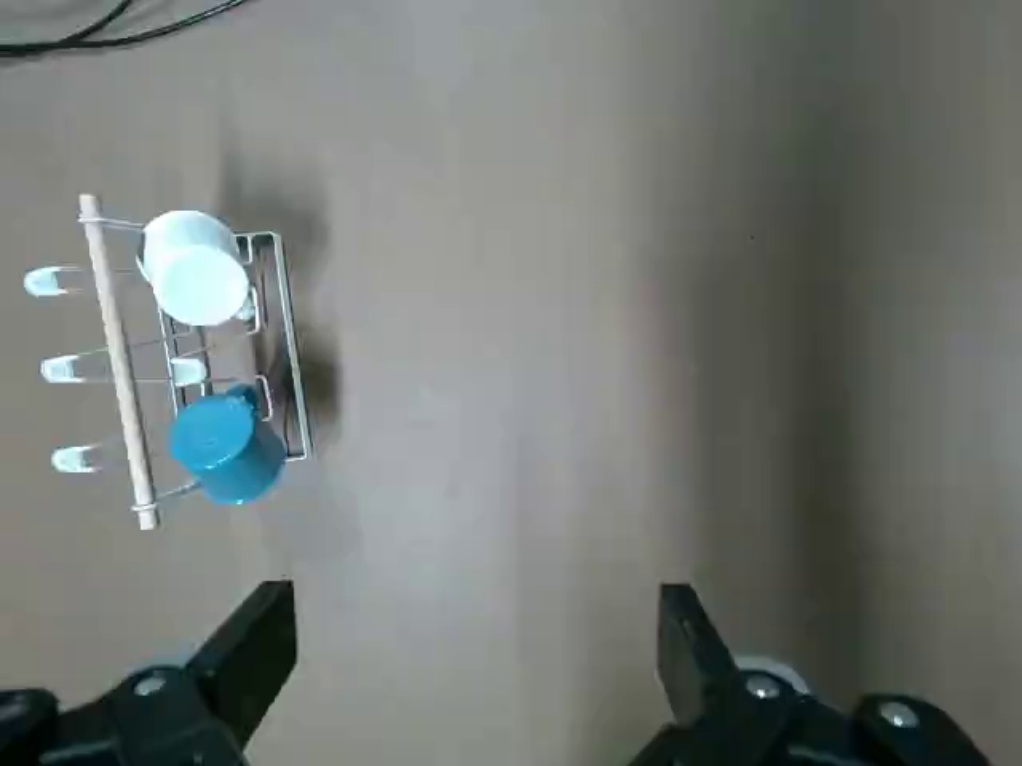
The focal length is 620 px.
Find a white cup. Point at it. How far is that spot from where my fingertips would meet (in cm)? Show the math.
Where the fingertips would meet: at (481, 592), depth ≈ 15.6 cm
White cup: at (194, 270), depth ≈ 45.2 cm
Ahead = object depth − fingertip depth = 45.2 − 15.6 = 29.6 cm
Right of the fingertips ≈ -22.6 cm
Down from the fingertips ≈ -14.0 cm
Total distance = √(ahead² + right² + down²) = √(29.6² + (-22.6)² + (-14.0)²) = 39.8 cm
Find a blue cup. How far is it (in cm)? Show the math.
Pixel: (232, 450)
Opposite edges: (201, 398), (253, 499)
Size in the image = √((253 − 201)² + (499 − 398)²) = 114 px
Actual size ≈ 9.4 cm
Depth = focal length × actual size ÷ size in the image = 620 × 9.4 ÷ 114 = 51.1 cm
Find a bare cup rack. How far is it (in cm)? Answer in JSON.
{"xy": [257, 246], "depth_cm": 61.0}
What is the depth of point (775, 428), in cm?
60.6
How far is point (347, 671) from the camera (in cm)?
67.0
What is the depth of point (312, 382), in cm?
62.8
